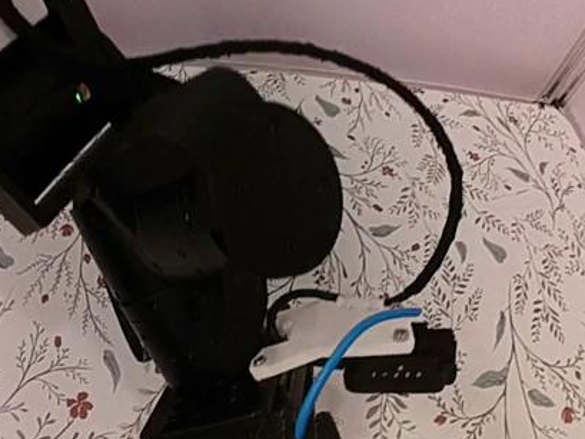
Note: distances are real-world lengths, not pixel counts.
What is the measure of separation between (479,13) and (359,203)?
0.306 metres

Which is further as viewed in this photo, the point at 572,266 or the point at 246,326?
the point at 572,266

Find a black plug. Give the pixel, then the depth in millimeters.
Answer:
(398,363), 208 millimeters

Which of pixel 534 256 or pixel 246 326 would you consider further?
pixel 534 256

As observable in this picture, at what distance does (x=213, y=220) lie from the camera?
13.6 cm

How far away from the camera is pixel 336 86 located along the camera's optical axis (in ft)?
1.715

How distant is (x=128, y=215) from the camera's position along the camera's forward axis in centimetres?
16.9

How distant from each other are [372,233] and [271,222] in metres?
0.293

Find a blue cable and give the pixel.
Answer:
(333, 361)

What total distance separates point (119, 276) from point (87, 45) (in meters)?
0.097

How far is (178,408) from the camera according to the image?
0.213 metres

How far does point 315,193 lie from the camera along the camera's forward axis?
16.1 cm

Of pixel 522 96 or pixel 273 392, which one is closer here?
pixel 273 392

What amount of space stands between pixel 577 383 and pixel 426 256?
192 mm

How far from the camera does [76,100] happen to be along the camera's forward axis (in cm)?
17.4

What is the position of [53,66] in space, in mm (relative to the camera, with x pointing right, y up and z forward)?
(-91, 57, 163)

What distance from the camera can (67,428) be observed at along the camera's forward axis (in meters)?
0.293

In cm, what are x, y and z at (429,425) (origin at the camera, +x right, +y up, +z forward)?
(10.5, -16.0, 34.4)

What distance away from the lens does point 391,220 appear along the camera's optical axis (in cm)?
44.0
